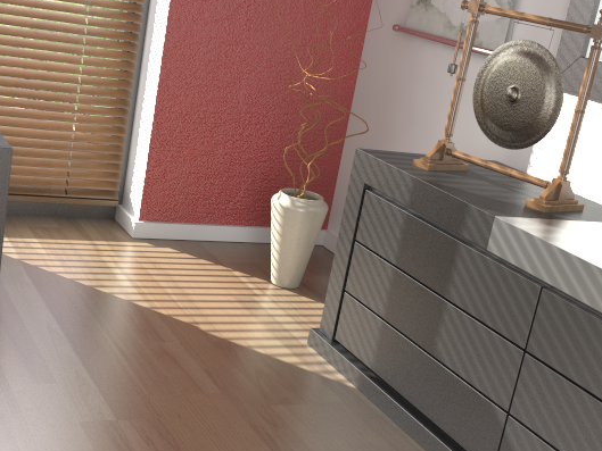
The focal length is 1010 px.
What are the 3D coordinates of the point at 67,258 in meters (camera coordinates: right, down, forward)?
(-0.78, 0.11, 3.35)

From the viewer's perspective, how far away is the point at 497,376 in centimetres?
226

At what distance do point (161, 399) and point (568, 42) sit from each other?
4.97 ft

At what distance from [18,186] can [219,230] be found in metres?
0.75

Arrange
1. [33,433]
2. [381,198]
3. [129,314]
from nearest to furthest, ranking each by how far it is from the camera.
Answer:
1. [33,433]
2. [381,198]
3. [129,314]

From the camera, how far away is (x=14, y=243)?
3.39 meters

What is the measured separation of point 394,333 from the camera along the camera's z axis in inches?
103

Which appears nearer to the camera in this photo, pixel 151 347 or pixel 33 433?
pixel 33 433

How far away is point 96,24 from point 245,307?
1.18m

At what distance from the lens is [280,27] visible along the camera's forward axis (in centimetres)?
373

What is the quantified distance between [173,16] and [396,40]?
2.66 feet

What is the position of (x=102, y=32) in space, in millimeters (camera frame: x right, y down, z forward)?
(-708, -691, 3625)

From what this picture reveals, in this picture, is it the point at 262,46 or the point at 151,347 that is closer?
the point at 151,347

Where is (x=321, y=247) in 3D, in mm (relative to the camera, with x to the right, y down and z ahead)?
(82, 87, 4053)

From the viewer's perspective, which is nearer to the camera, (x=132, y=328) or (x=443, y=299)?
(x=443, y=299)

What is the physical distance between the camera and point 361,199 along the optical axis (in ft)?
9.20

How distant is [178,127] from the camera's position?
3.67m

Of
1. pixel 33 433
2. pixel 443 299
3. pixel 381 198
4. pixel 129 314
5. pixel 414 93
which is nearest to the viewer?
pixel 33 433

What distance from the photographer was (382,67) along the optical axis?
3775 millimetres

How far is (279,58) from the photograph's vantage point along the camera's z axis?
376 centimetres

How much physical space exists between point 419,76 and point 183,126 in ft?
2.83

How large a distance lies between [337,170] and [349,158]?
0.09 m

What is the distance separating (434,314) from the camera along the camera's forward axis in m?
2.48
